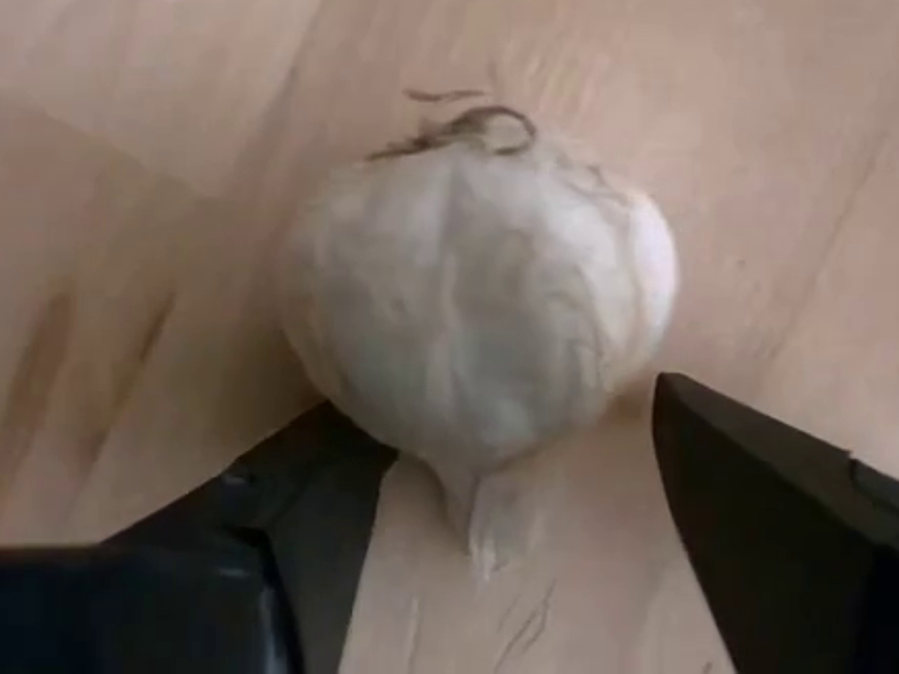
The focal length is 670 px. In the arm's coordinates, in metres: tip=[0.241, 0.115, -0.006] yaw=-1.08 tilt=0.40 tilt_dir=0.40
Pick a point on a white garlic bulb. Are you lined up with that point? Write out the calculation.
White garlic bulb: at (482, 306)
Where the gripper would land: (512, 422)
Gap right in the image: about -0.005 m
Gap up in the image: about 0.018 m
Image right, in the arm's axes = (cos(yaw), sin(yaw)) = (cos(-1.08), sin(-1.08)) = (0.471, -0.882)
Image up, in the arm's axes = (-sin(yaw), cos(yaw)) = (0.882, 0.471)
Move = gap right * image right + gap up * image up = -0.005 * (0.471, -0.882) + 0.018 * (0.882, 0.471) = (0.014, 0.013) m
Target = tip + move = (0.241, 0.115) + (0.014, 0.013) = (0.255, 0.128) m
Distance to move = sqrt(0.014^2 + 0.013^2) = 0.019 m
Lined up (within 0.02 m)? 0.019 < 0.02, so yes
